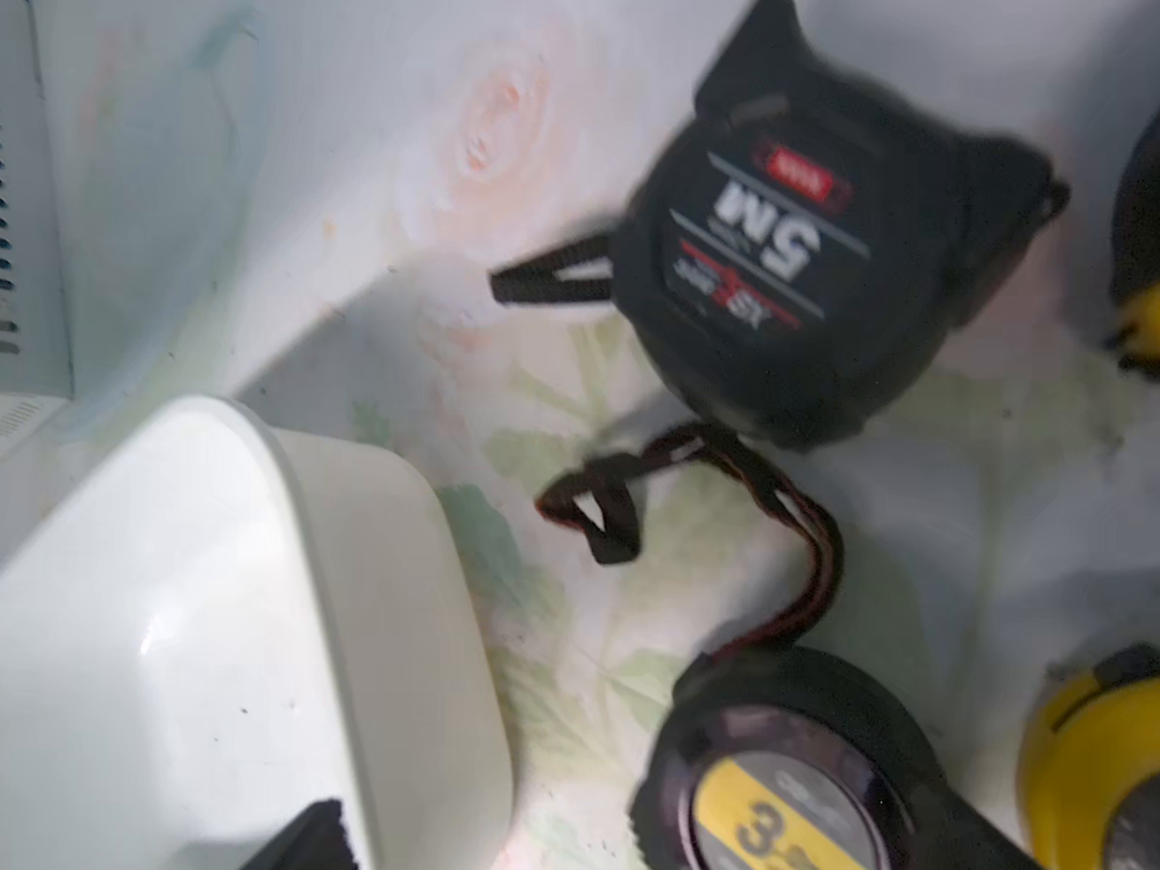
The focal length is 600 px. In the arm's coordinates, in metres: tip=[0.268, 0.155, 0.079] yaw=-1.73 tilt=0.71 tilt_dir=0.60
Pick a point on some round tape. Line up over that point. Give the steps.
Round tape: pixel (782, 837)
Where the gripper would land: (680, 765)
Error right in the picture ≈ 0.020 m
Error up in the picture ≈ -0.009 m
Picture right, in the arm's axes = (cos(yaw), sin(yaw)) = (cos(-1.73), sin(-1.73)) = (-0.159, -0.987)
Picture up, in the arm's axes = (-sin(yaw), cos(yaw)) = (0.987, -0.159)
Move = error right * picture right + error up * picture up = 0.020 * (-0.159, -0.987) + (-0.009) * (0.987, -0.159) = (-0.012, -0.018) m
Goal = tip + move = (0.268, 0.155) + (-0.012, -0.018) = (0.256, 0.137) m
Length of the move = sqrt((-0.012)^2 + (-0.018)^2) = 0.022 m
Lined up before moving (within 0.02 m)? 0.022 >= 0.02, so no
